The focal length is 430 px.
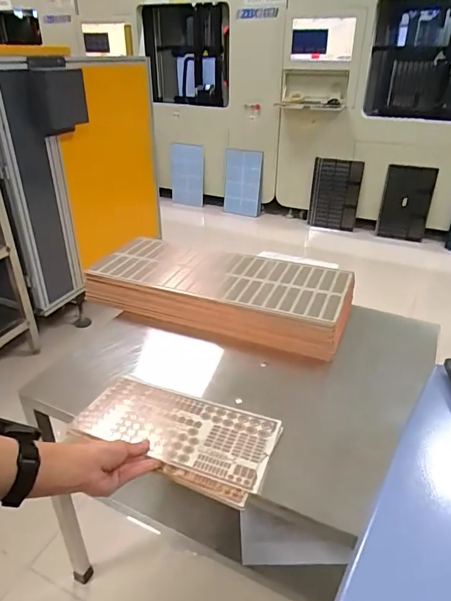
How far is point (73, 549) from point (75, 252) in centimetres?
113.1

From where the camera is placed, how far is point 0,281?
1927 millimetres

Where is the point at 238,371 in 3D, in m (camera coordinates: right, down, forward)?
(0.027, 0.145, 0.874)

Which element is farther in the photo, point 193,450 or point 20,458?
point 193,450

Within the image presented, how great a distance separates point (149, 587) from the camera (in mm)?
1109

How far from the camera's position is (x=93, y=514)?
1.179 meters

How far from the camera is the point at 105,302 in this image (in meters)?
1.060

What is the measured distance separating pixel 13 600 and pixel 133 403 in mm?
756

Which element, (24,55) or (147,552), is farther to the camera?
(24,55)

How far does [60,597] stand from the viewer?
1.089 metres

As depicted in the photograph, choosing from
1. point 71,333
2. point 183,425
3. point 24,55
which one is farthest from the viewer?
point 71,333

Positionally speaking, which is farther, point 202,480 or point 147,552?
point 147,552

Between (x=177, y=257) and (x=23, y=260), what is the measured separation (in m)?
0.931

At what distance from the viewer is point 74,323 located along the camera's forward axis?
7.066ft

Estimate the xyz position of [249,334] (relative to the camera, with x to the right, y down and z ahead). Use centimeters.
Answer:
(5.2, 7.4, 93.1)

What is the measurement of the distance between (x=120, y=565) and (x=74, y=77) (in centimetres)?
159.8

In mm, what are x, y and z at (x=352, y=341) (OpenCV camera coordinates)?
(264, 85, 895)

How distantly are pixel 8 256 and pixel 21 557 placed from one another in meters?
1.047

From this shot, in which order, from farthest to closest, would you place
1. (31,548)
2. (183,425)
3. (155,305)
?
(31,548) → (155,305) → (183,425)

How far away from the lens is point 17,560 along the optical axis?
1.118 m

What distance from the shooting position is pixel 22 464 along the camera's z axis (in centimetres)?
47.9

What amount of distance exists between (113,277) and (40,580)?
80.6cm

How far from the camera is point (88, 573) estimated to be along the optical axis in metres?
1.122
